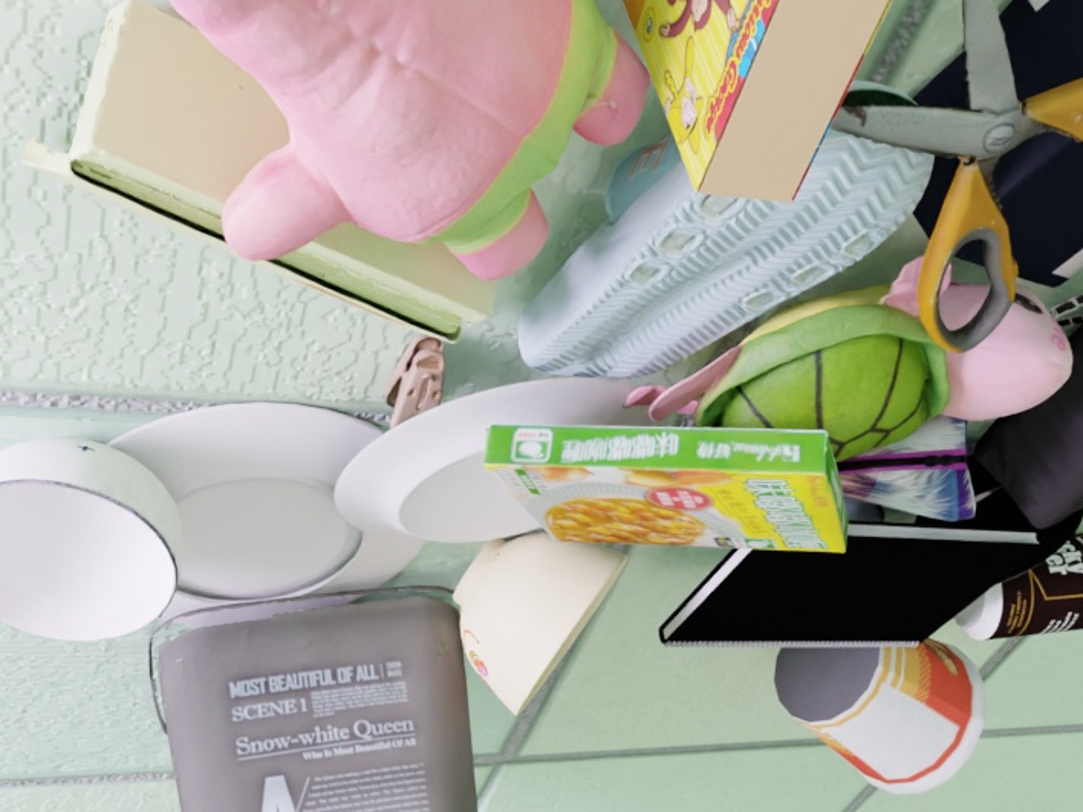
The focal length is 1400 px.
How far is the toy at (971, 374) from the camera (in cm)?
73.4
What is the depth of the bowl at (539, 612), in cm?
86.0
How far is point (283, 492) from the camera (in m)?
0.79
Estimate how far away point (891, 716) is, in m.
0.99
